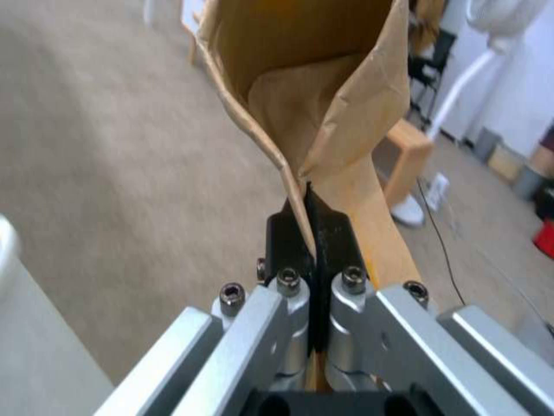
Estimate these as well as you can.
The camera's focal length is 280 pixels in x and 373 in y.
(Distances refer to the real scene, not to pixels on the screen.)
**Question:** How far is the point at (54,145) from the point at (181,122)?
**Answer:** 0.55 metres

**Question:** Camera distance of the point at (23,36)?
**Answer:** 1.44 metres

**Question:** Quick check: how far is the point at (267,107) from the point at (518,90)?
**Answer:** 4.18 metres

